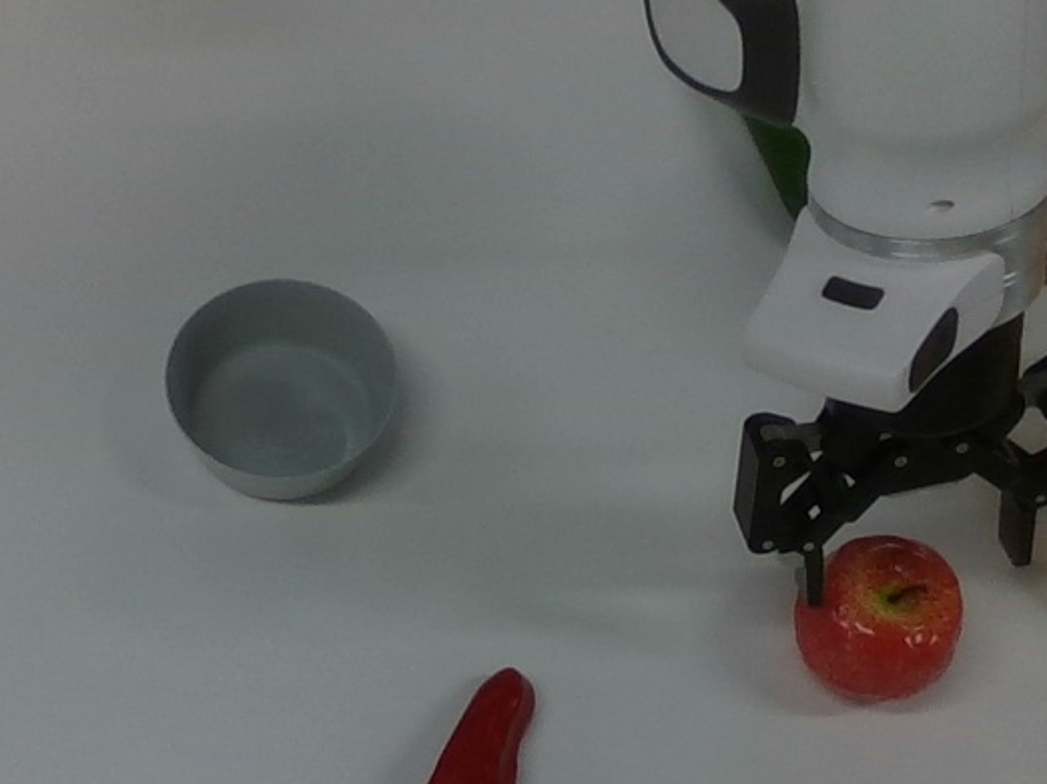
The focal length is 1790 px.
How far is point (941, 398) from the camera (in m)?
0.697
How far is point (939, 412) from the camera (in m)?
0.701
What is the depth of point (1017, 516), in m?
0.789
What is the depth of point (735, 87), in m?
0.662
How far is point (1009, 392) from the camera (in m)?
0.712
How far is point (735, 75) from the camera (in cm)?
65.8
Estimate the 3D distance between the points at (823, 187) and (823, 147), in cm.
1.5
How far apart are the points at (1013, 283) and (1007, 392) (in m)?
0.067
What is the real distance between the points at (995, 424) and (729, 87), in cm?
19.2
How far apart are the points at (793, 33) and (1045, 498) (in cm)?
26.0
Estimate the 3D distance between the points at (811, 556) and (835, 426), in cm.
7.2
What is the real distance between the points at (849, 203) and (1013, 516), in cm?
21.4
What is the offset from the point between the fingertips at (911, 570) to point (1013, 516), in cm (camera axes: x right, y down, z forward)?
3.8, -2.4, -2.4
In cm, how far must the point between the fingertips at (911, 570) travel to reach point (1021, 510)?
5.8
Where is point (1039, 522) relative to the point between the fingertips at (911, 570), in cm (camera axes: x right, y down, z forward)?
5.0, -2.2, -2.3
